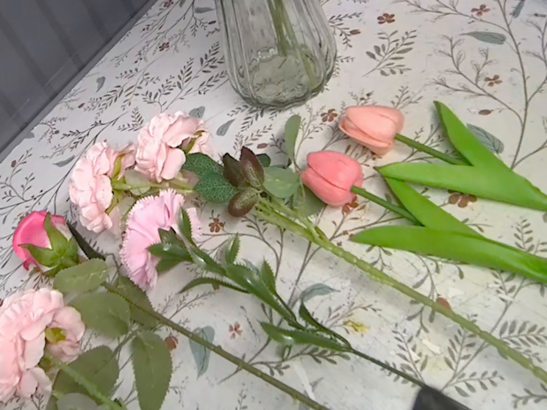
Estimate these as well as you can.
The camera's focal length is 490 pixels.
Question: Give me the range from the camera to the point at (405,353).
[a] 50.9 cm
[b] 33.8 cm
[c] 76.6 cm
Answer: [b] 33.8 cm

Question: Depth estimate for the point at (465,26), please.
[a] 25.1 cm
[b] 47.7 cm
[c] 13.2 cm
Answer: [b] 47.7 cm

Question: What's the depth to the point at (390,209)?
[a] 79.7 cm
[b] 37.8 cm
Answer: [b] 37.8 cm

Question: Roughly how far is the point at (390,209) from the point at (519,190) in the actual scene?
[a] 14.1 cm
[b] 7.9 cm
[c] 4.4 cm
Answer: [b] 7.9 cm

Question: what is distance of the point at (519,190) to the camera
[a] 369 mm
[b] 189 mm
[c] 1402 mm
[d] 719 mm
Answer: [a] 369 mm

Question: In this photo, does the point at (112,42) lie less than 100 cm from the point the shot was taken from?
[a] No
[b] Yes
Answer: [b] Yes

